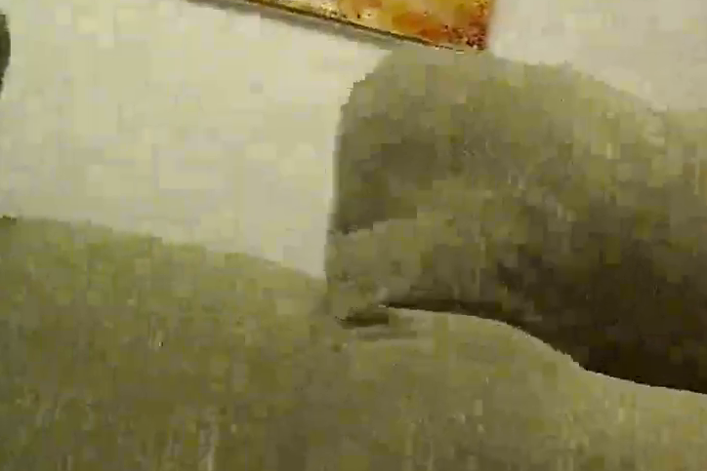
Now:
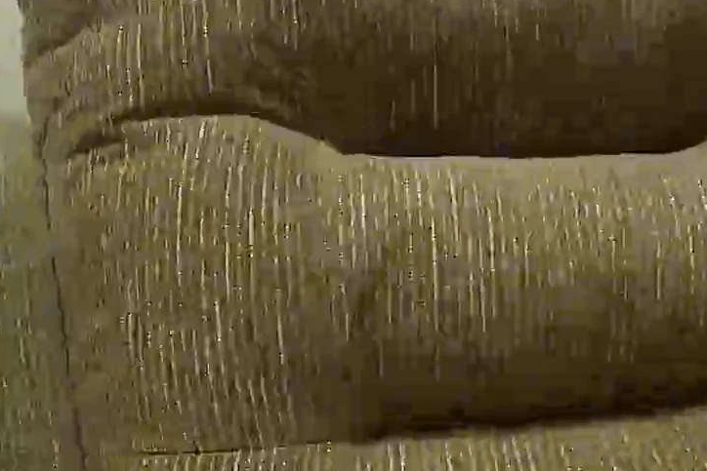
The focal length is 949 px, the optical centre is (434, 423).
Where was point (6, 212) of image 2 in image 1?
[277, 365]
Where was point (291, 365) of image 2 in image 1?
out of view
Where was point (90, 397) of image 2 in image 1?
out of view
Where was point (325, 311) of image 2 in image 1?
out of view
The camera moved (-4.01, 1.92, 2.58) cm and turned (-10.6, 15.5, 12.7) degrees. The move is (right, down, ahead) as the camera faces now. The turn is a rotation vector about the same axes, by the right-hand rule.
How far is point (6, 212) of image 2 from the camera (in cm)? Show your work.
Match in image 1: (277, 365)
Lens distortion: too large to triangulate
Depth ≈ 67.0 cm
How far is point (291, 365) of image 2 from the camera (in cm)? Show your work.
Match in image 1: out of view, so can't triangulate
Depth ≈ 60.1 cm
